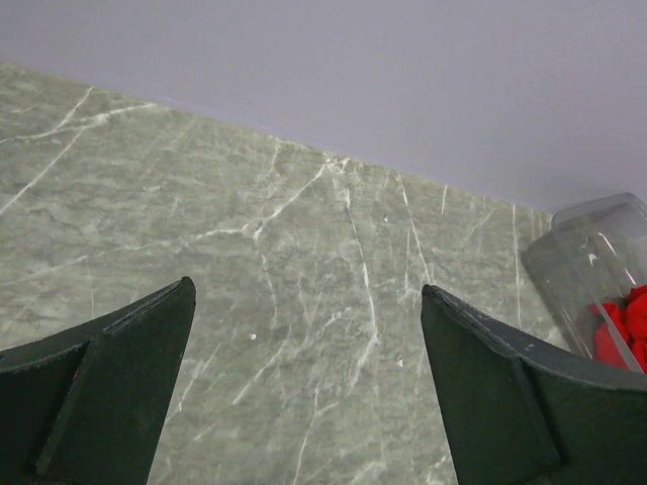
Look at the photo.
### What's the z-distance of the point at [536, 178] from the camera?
25.4 inches

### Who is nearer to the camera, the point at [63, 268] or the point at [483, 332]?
the point at [483, 332]

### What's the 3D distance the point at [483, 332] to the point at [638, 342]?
25.7 inches

